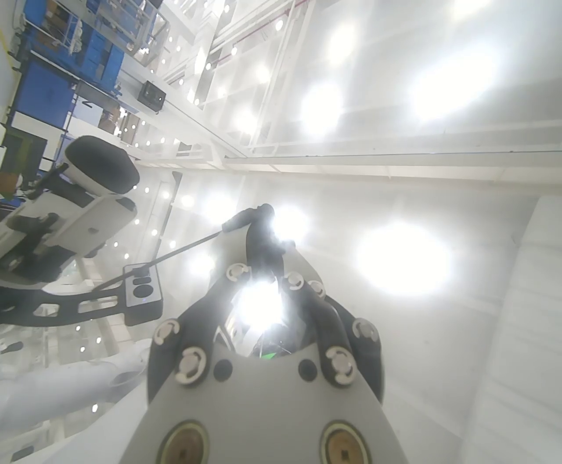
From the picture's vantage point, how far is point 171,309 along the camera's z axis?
4.648m

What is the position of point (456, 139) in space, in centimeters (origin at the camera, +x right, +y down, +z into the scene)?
(173.8, -84.3, 182.5)

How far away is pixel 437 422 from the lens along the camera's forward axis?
161.0cm

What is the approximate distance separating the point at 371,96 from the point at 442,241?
80.29 inches

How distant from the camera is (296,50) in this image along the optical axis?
136.11 inches

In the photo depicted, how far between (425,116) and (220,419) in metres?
2.902

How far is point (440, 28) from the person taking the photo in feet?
7.286

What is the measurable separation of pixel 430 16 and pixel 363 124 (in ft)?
4.311

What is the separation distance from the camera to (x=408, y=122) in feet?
7.212

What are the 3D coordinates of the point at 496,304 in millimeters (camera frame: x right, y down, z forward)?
(1794, 588, 1555)

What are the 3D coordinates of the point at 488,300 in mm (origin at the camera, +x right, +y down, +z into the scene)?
(1764, 566, 1581)

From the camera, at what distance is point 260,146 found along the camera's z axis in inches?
138.33

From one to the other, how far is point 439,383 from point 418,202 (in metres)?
1.659

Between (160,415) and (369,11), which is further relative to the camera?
(369,11)

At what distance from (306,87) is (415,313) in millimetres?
3554

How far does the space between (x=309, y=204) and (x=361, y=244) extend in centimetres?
96.4

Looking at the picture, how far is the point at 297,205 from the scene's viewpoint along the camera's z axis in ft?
10.115

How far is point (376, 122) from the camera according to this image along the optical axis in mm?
2488

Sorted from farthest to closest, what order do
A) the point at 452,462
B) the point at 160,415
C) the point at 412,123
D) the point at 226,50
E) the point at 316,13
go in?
the point at 226,50 > the point at 316,13 > the point at 412,123 > the point at 452,462 > the point at 160,415

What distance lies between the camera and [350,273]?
7.692ft

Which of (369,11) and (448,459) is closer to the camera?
(448,459)

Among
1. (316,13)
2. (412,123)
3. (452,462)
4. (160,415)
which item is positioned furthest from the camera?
(316,13)

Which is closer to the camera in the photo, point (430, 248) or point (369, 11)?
point (430, 248)
